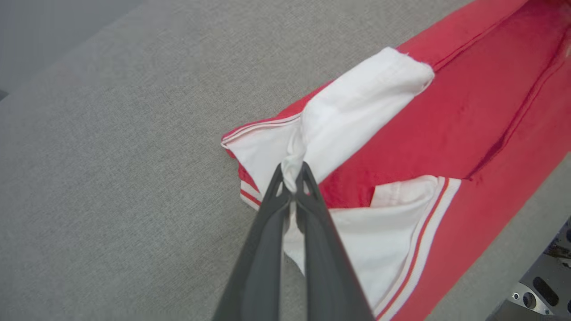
Which is nearest the camera out of the point at (438,20) and the point at (450,245)? The point at (450,245).
Is it the case that the point at (403,277) is closer to the camera than the garment located at (446,133)? Write 1 for yes and 0 for no. 1
From the camera, how far is the point at (329,186) (centimetres)? 17.9 cm.
Say the depth of the point at (145,62). (Unit: centimetres) 20.9 cm.
Depth estimate for the point at (218,58), please. (Unit: centimetres) 20.7 cm.
Could you estimate how far the point at (125,102) is from the camera (centimetres)? 19.8 cm.
